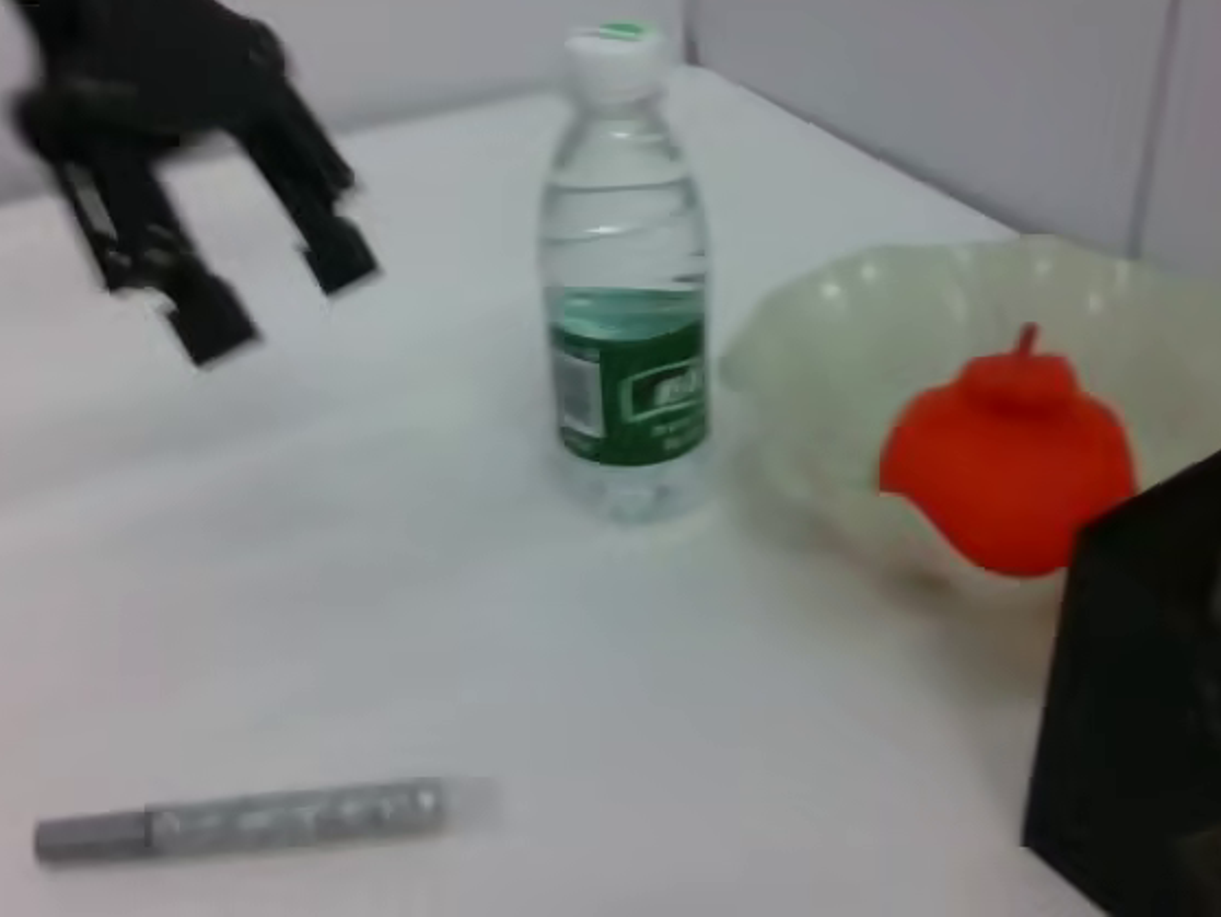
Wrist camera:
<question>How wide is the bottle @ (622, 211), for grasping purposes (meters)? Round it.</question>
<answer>0.06</answer>
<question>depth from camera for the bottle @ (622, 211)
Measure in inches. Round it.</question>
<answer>17</answer>
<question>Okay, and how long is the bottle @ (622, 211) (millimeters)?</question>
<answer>181</answer>
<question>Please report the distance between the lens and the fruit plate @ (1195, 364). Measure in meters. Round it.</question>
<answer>0.51</answer>
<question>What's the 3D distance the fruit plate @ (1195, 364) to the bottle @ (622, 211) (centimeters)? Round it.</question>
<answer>24</answer>
